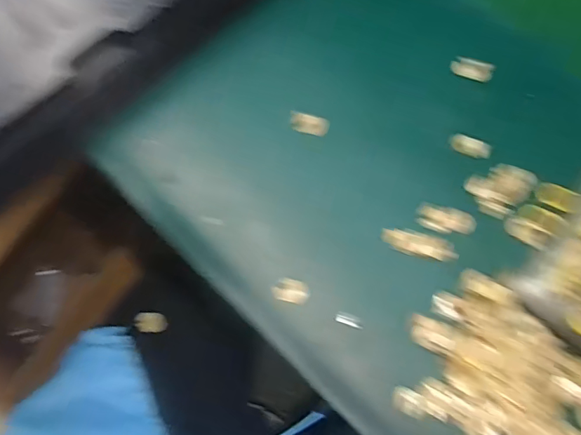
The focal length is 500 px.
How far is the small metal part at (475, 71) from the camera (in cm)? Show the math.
Edges: (450, 63), (492, 75)
True size ≈ 3.8 cm
Size in the image = √((492 - 450)² + (75 - 63)²) = 44 px
Distance = focal length × true size / size in the image = 500 × 3.8 / 44 = 43.2 cm
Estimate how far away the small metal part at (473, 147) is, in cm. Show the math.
Edges: (449, 139), (490, 153)
True size ≈ 3.7 cm
Size in the image = √((490 - 449)² + (153 - 139)²) = 43 px
Distance = focal length × true size / size in the image = 500 × 3.7 / 43 = 43.0 cm
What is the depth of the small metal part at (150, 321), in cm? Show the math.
Edges: (133, 322), (167, 322)
True size ≈ 3.8 cm
Size in the image = 167 - 133 = 34 px
Distance = focal length × true size / size in the image = 500 × 3.8 / 34 = 55.9 cm
